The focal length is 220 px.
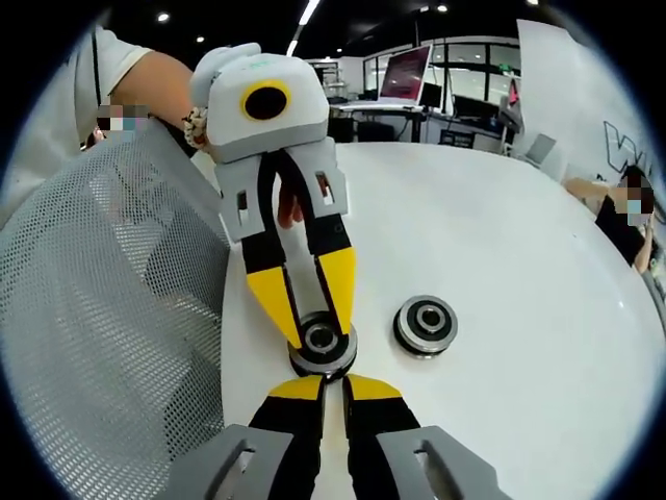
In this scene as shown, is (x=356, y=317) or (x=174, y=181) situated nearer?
(x=356, y=317)

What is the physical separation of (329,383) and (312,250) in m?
0.080

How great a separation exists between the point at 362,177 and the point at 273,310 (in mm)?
289

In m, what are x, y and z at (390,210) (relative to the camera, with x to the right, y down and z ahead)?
(0.068, -0.069, 0.257)

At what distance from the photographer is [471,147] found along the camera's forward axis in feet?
5.410

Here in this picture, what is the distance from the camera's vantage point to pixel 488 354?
0.123 m

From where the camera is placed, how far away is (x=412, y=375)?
0.121 m

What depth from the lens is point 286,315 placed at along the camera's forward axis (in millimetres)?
112

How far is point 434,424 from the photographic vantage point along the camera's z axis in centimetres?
9.6

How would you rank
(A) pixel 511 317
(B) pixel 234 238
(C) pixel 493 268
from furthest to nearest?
1. (C) pixel 493 268
2. (A) pixel 511 317
3. (B) pixel 234 238

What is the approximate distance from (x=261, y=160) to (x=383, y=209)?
0.167 meters

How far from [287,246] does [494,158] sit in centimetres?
77.7

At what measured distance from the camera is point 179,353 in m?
0.128

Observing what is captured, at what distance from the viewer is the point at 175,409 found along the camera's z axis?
0.309 feet

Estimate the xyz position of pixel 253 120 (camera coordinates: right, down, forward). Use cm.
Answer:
(-4.6, -8.4, 9.8)

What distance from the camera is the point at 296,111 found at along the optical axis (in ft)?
0.340

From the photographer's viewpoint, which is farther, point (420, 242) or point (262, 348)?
point (420, 242)
